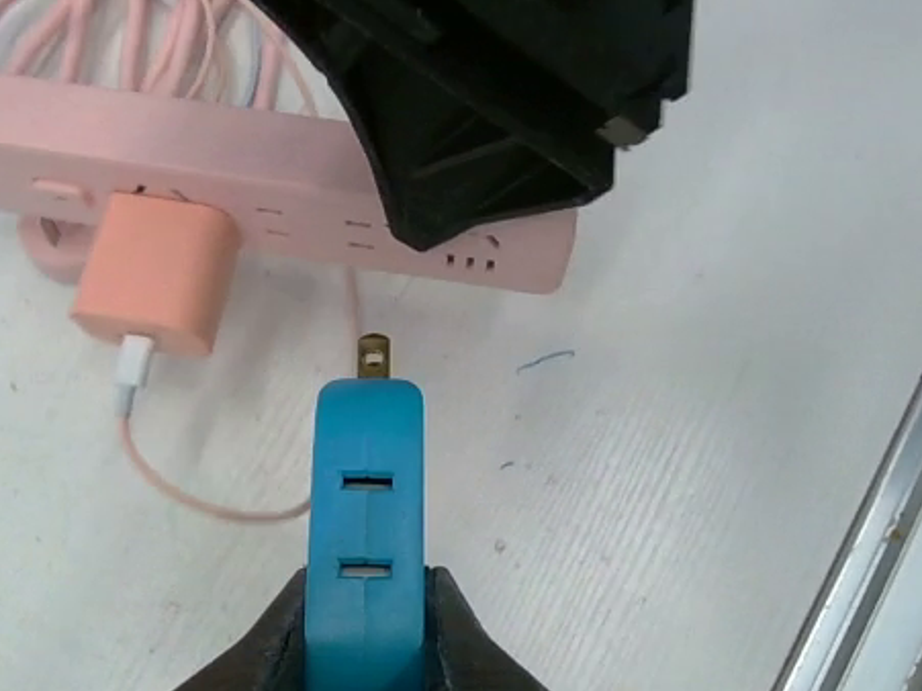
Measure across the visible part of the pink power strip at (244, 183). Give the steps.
True size ≈ 3.5 cm
Endpoints: (238, 229), (256, 110)
Size in the image = √((256 - 238)² + (229 - 110)²) = 120 px
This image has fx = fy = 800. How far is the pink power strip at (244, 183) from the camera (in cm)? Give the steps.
Distance = focal length × true size / size in the image = 800 × 3.5 / 120 = 23.3 cm
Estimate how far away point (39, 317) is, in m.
0.312
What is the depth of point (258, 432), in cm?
30.7
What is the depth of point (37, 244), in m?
0.292
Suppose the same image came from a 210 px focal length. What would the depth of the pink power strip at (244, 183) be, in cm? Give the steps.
Distance = focal length × true size / size in the image = 210 × 3.5 / 120 = 6.1 cm
